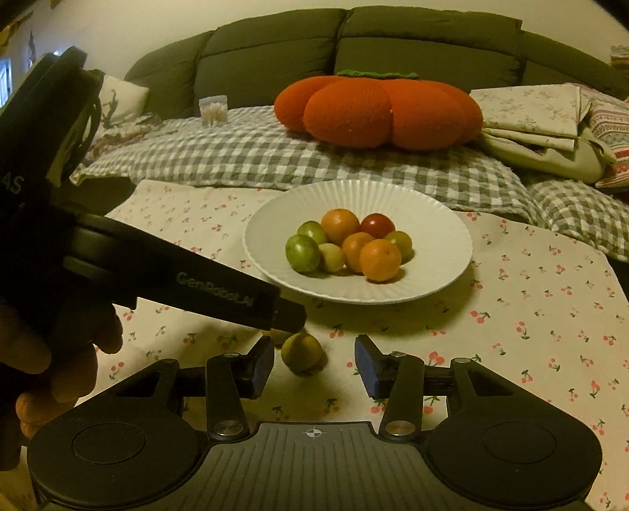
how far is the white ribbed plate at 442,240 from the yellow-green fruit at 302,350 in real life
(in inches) ~6.8 inches
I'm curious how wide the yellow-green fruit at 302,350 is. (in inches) ~1.0 inches
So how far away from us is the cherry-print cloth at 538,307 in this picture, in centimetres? ~21.8 centimetres
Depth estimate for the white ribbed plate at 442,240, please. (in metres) ~0.264 metres
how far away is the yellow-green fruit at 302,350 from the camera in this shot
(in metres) ~0.184 metres
